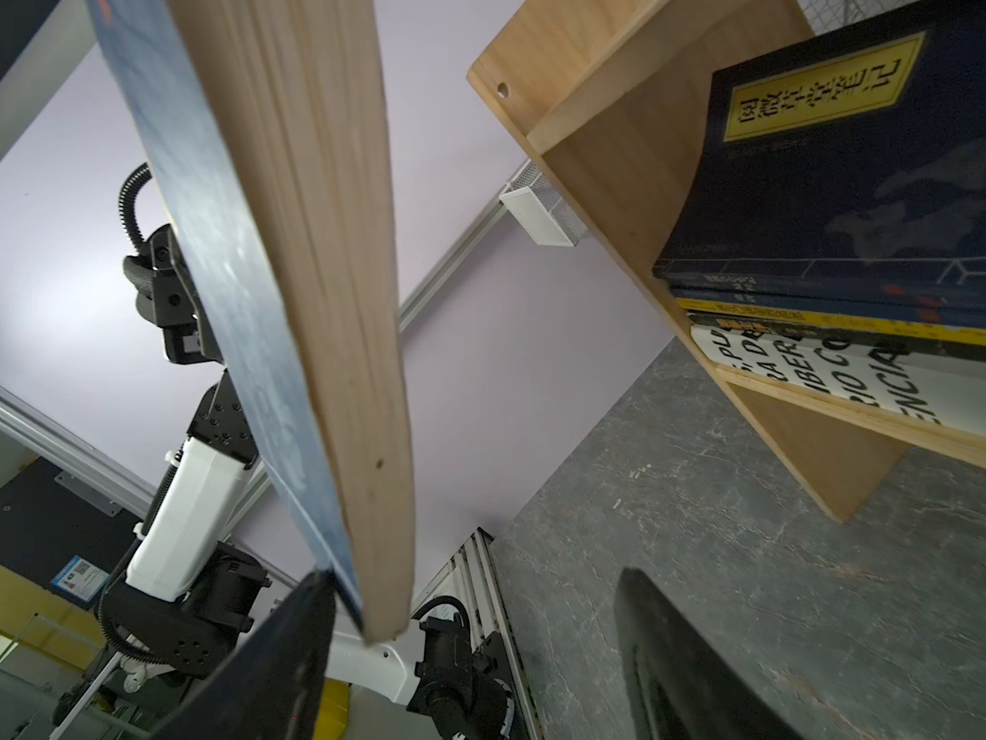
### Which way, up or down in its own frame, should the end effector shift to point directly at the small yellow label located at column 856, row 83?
You'd move up.

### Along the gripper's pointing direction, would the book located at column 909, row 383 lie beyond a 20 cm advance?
No

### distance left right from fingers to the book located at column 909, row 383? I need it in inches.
Should be 7.9 in to the right.

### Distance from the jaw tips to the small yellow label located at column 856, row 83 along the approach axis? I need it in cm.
17.9 cm ahead.

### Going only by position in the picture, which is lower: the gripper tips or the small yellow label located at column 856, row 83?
The gripper tips are lower in the picture.

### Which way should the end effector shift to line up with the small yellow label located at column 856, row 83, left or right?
Right.

